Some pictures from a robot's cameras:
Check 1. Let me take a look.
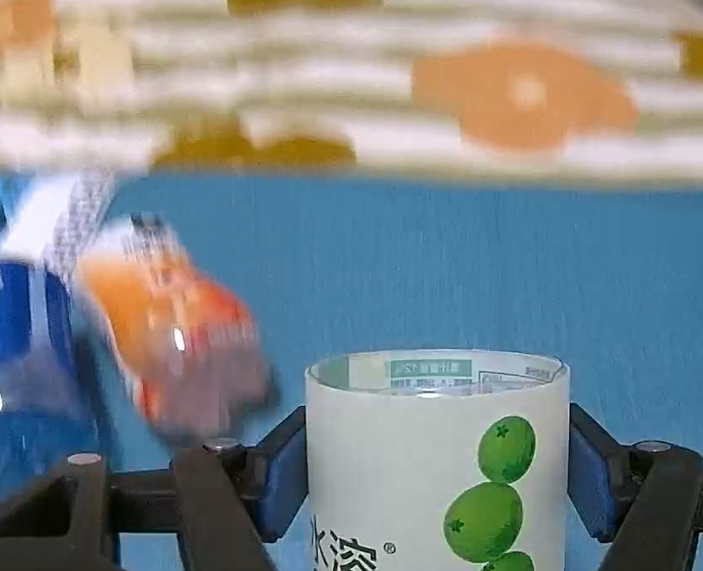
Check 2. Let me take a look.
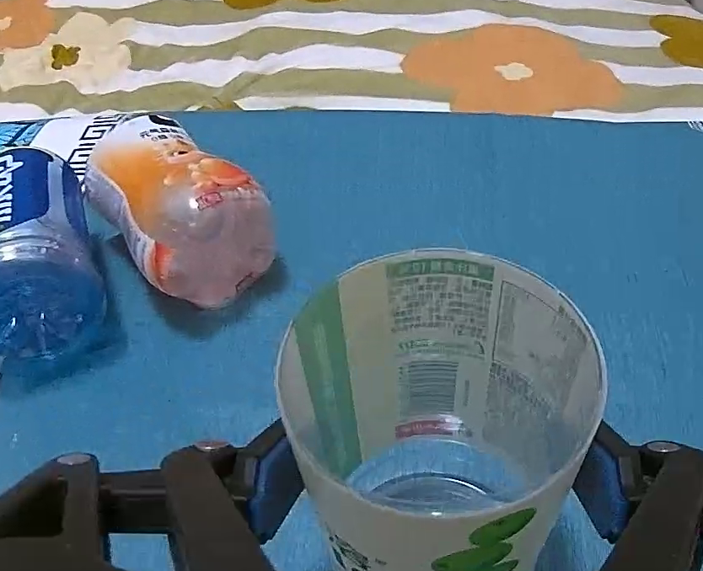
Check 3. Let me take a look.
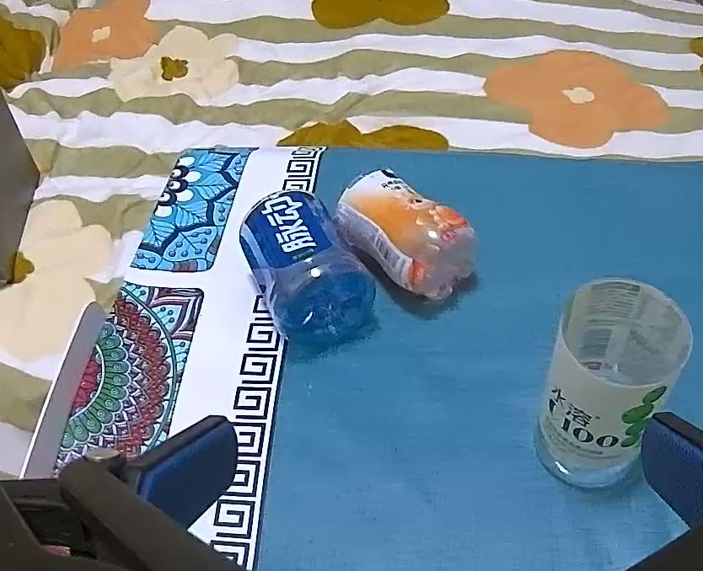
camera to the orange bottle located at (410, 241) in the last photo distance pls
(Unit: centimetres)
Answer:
The camera is 38.5 cm from the orange bottle located at (410, 241) in the last photo.
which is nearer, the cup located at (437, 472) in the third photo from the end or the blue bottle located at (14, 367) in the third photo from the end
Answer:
Looks like the cup.
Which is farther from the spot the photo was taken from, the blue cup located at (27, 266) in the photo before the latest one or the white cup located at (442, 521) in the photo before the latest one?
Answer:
The blue cup lies farther out.
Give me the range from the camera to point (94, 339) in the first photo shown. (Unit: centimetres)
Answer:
28.9 cm or so.
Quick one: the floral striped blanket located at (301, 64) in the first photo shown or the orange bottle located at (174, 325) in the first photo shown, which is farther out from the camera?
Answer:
the floral striped blanket
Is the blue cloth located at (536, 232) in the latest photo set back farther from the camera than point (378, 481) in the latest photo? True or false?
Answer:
True.
